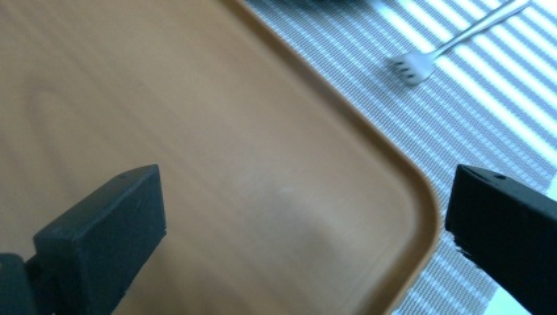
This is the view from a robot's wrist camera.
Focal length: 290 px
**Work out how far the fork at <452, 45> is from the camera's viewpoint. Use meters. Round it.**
0.21 m.

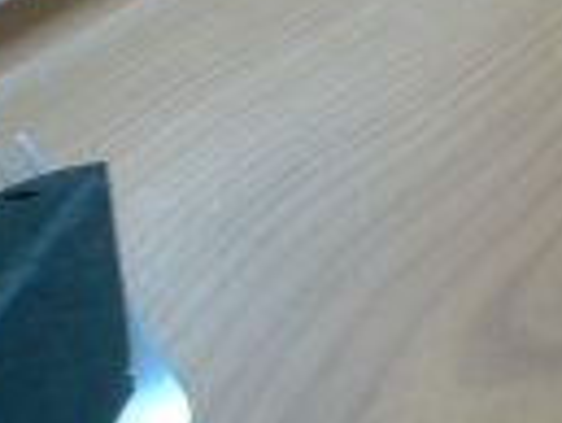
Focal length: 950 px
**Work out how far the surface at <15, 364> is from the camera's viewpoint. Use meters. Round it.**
0.08 m.

